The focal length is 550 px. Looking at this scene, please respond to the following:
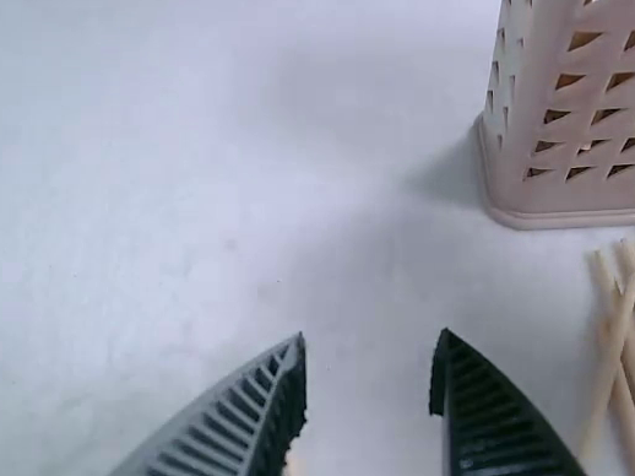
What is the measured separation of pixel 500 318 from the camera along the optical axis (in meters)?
0.24

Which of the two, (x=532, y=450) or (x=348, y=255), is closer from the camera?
(x=532, y=450)

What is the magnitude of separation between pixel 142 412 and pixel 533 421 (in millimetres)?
189

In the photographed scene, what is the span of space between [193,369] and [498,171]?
0.17 meters

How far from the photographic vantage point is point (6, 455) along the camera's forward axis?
238mm

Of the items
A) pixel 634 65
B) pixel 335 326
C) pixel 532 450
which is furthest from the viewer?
pixel 335 326

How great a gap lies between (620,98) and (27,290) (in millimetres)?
280

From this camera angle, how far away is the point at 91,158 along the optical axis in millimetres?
327

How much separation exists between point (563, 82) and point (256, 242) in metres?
0.16

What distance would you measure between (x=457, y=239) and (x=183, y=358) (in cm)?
14.1

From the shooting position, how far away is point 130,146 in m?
0.33

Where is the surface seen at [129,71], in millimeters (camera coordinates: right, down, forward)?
(-121, -107, 364)

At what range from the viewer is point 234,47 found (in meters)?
0.36

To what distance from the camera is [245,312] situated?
0.856 ft

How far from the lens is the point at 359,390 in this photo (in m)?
0.23

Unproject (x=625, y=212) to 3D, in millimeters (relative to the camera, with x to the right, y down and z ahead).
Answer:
(148, -12, 262)

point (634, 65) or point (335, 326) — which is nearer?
point (634, 65)

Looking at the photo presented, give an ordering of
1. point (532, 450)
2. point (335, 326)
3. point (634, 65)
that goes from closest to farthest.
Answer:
point (532, 450), point (634, 65), point (335, 326)

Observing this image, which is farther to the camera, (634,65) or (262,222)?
(262,222)

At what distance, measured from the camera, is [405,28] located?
14.04 inches

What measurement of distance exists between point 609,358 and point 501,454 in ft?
0.55

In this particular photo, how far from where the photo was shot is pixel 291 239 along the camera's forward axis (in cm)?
28.0

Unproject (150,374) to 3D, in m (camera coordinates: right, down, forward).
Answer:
(-0.075, 0.061, 0.250)
